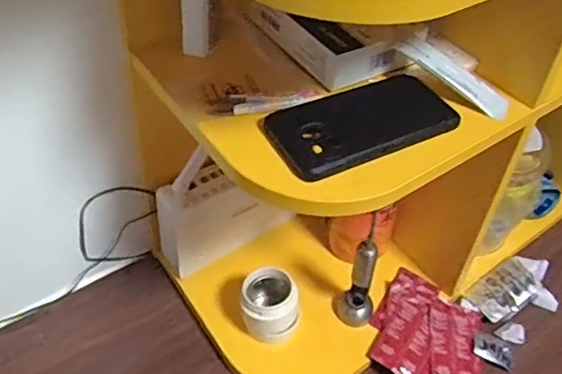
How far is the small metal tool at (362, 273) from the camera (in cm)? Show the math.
Opposite edges: (379, 213), (337, 316)
True span parallel to the image plane ≈ 12.8 cm
Span in pixels = √((379 − 337)² + (316 − 213)²) = 111 px
Focal length ≈ 560 px
Distance from the camera = focal length × true span ÷ span in pixels = 560 × 12.8 ÷ 111 = 64.6 cm
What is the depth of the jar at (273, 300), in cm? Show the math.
Opposite edges: (270, 267), (270, 343)
True span parallel to the image plane ≈ 9.0 cm
Span in pixels = 343 − 267 = 76 px
Distance from the camera = focal length × true span ÷ span in pixels = 560 × 9.0 ÷ 76 = 66.3 cm
